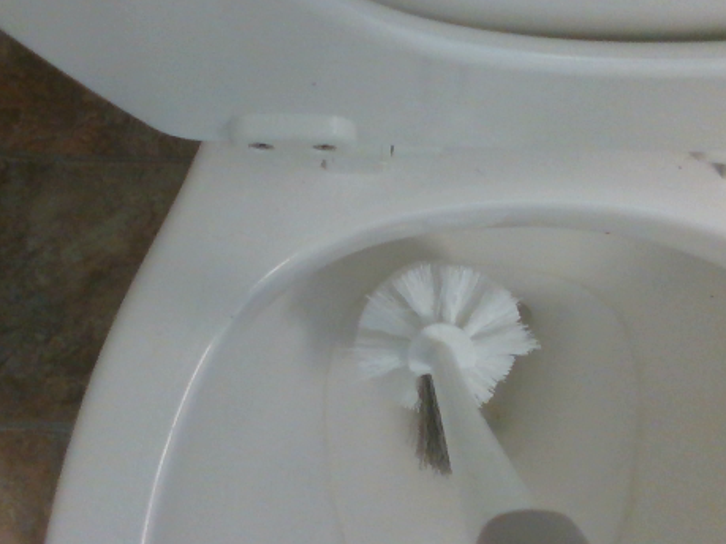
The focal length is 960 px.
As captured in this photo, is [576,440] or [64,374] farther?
[64,374]

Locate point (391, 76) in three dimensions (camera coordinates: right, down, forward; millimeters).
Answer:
(7, -51, 251)

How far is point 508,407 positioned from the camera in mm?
555

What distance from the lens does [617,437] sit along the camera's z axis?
510mm

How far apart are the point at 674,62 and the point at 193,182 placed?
0.163 m

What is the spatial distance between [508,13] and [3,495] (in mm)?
560

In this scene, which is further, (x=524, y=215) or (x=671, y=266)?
(x=671, y=266)

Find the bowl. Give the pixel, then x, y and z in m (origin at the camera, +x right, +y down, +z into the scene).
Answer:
(176, 359), at (-0.065, 0.031, 0.331)

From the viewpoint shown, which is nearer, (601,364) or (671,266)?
(671,266)

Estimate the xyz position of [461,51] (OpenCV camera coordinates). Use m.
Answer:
(0.024, -0.055, 0.240)

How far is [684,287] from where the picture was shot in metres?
0.449

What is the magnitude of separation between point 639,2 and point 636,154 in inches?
4.61

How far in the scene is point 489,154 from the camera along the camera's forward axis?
1.118 ft

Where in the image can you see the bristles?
(481, 313)

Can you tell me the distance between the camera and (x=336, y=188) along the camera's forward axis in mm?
337

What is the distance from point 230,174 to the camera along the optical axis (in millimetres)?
333

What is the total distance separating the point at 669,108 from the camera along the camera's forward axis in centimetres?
27.1

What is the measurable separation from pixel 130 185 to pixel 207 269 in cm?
36.6

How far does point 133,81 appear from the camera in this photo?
0.257m
